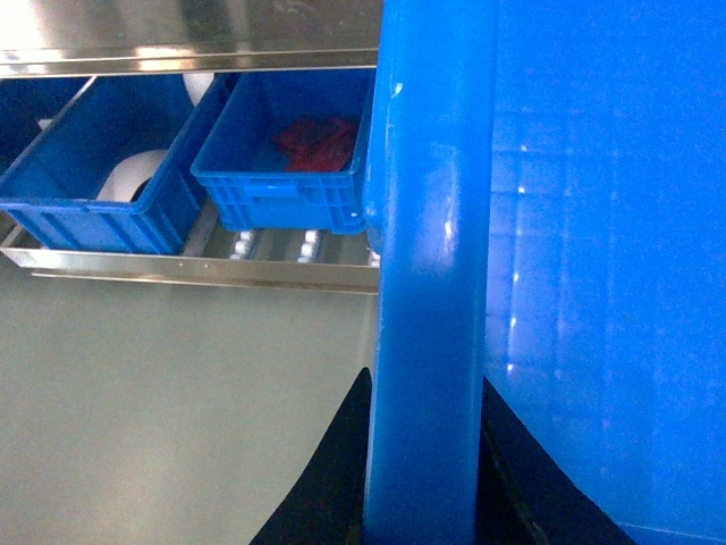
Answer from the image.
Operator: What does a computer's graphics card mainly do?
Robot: It mainly produces the images that are shown on the screen.
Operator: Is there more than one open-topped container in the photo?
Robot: Yes, there is.
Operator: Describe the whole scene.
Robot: A large blue surface with a thick rounded edge fills the right side of the view, with dark gripper fingers at the bottom. At the upper left, blue plastic bins sit on a metal shelf, one with a red crumpled item and another with white items inside. Below the shelf is a plain greyish floor.
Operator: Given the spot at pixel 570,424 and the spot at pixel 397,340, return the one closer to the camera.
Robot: the spot at pixel 397,340
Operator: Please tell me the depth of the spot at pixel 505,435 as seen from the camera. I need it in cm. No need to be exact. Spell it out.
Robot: seven centimetres
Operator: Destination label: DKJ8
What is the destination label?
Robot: The destination label is DKJ8.
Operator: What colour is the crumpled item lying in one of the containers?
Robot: Dark red
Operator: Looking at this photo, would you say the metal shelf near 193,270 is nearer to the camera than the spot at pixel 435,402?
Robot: no
